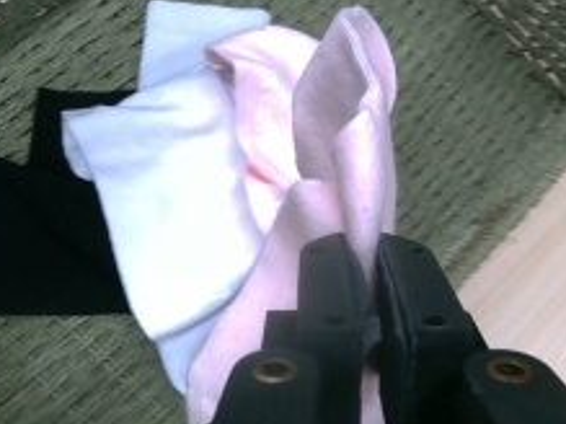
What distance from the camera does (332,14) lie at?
35.6 cm

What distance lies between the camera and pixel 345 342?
7.8 centimetres

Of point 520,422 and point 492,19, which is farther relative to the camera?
point 492,19

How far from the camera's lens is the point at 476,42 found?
36.8 cm

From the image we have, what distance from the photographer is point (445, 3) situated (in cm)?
37.1

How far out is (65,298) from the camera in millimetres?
285

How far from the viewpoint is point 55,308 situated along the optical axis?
0.285m

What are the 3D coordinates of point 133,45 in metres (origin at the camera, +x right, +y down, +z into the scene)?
(-0.085, -0.095, 0.330)

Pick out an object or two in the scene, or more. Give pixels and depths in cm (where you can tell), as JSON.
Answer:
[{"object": "white cloth", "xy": [158, 213], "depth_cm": 28.0}, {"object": "pink cloth", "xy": [342, 102]}]

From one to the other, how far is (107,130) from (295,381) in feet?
0.791

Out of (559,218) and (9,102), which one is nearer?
(9,102)

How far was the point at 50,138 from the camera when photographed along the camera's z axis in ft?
0.975

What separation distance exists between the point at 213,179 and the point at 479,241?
136mm

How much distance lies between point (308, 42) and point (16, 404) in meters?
0.237

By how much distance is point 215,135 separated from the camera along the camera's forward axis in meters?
0.294

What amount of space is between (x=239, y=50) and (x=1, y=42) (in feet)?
0.455

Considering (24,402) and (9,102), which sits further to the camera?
(9,102)

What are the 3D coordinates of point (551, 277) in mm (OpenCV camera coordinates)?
(169, 42, 343)
